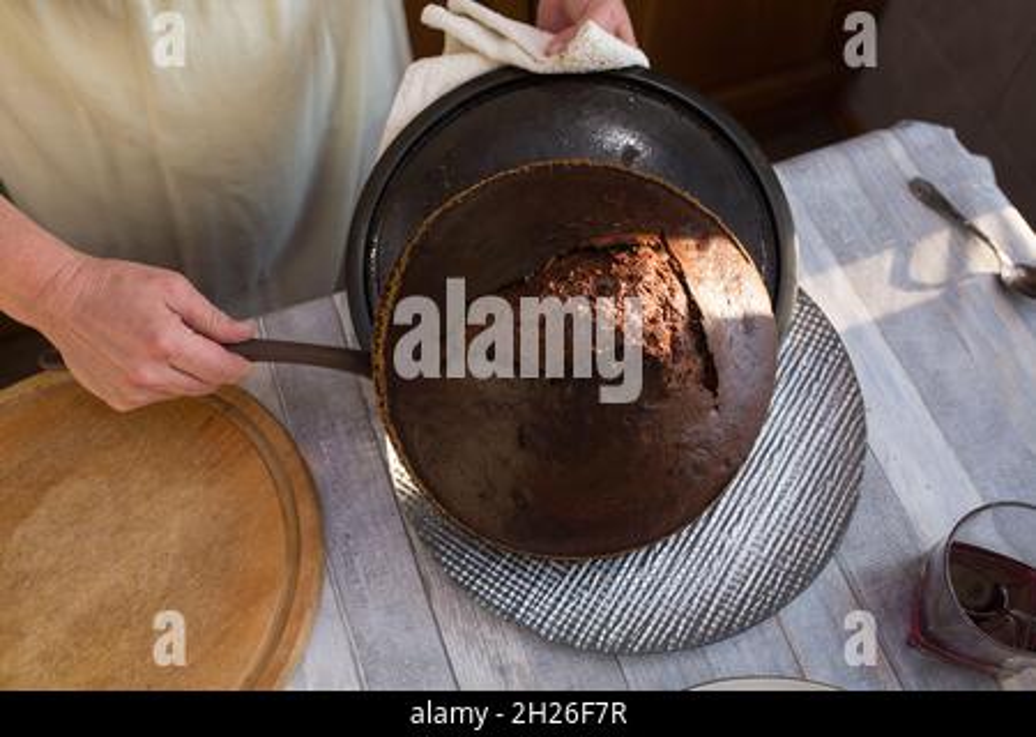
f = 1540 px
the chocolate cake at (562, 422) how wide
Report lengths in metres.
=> 0.233 m.
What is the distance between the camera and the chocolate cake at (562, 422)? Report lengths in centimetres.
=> 89.3 cm.
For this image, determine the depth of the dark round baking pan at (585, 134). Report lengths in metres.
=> 1.005 m.
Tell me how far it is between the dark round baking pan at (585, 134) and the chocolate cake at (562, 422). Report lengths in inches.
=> 8.5 in.
